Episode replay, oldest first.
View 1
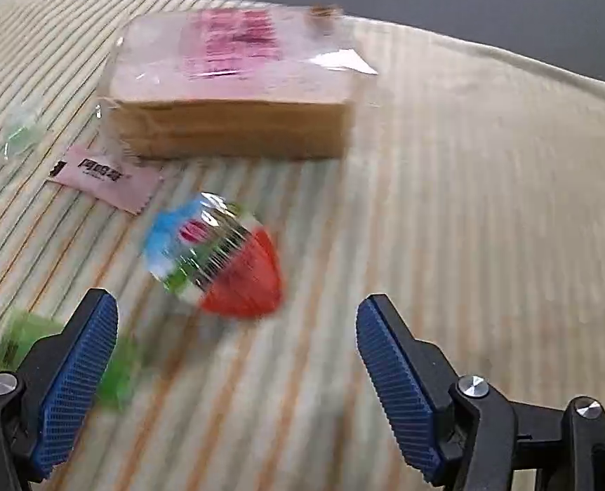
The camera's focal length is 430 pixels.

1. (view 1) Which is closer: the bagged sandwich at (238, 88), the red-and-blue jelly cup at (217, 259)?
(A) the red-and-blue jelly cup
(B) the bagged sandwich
(A) the red-and-blue jelly cup
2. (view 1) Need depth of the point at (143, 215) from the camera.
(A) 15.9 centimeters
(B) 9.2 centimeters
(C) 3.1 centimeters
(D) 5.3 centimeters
(A) 15.9 centimeters
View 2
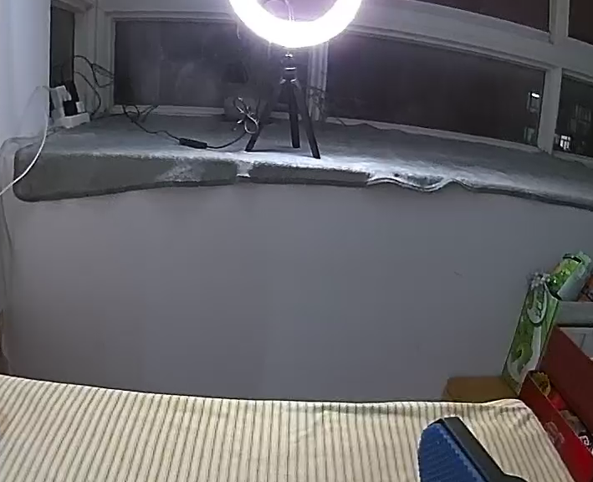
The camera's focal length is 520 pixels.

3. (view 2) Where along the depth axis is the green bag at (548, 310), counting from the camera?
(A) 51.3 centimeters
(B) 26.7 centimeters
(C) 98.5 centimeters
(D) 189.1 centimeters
(C) 98.5 centimeters
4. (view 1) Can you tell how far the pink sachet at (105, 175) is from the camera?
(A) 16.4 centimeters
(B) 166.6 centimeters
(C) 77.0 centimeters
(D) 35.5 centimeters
(A) 16.4 centimeters
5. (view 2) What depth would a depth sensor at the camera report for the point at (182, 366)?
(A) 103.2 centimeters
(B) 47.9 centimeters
(A) 103.2 centimeters
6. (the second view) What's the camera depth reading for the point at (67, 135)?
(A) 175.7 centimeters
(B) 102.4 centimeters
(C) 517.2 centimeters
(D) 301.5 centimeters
(B) 102.4 centimeters
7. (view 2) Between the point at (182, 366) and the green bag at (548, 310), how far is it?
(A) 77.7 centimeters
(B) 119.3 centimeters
(A) 77.7 centimeters
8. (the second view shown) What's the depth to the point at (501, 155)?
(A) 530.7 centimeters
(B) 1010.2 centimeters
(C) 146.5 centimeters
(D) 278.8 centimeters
(C) 146.5 centimeters
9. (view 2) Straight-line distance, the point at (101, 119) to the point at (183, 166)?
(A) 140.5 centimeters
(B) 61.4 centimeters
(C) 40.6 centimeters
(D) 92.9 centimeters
(B) 61.4 centimeters
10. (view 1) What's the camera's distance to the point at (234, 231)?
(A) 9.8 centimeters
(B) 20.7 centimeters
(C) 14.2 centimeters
(C) 14.2 centimeters
